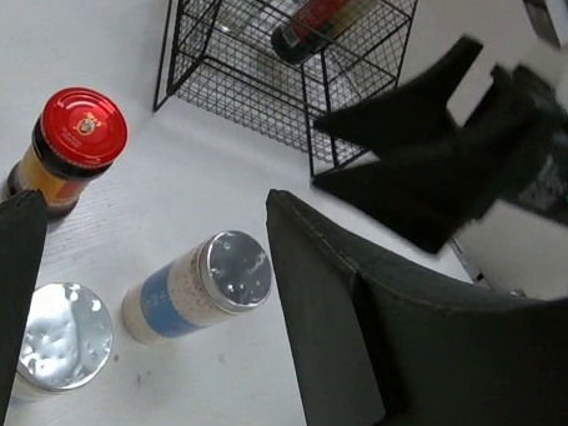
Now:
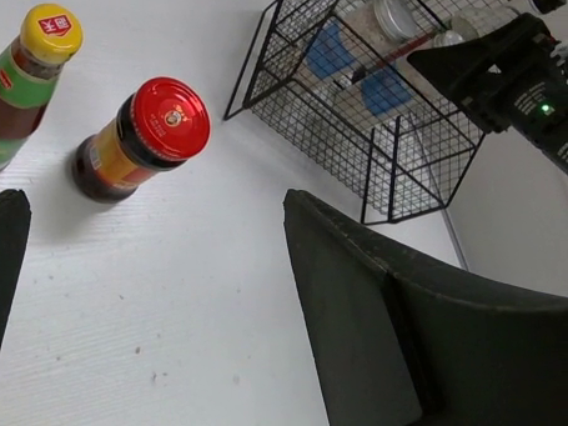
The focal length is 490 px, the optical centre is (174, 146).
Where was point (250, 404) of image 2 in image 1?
[240, 377]
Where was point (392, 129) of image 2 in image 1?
[319, 78]
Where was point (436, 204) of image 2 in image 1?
hidden
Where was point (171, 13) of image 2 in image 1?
[76, 19]
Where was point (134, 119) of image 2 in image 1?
[46, 137]
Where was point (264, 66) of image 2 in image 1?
[179, 50]
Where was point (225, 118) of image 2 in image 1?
[154, 109]
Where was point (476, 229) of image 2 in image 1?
hidden
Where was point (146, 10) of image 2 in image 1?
[50, 23]
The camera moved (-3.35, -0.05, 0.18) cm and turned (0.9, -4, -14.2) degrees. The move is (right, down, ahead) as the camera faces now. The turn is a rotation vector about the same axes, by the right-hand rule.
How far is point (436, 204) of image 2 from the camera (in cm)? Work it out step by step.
Match in image 1: hidden, so can't triangulate
Estimated depth: about 75.2 cm
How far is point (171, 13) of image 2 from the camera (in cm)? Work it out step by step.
Match in image 1: (76, 19)
Lens distortion: small
Without the rotation = (76, 19) rotated by (-0.9, 4, 14.2) degrees = (144, 13)
Shift in x = 144 - 171 = -27 px
Pixels from centre = 144 - 174 = -30 px
Depth = (focal length * move right - pixels from centre * move ahead) / shift = (490 * (-3.35) - (-30) * 0.18) / (-27) = (-1641.5 - (-5.4)) / (-27) = -1636.1 / (-27) = 60.6 cm
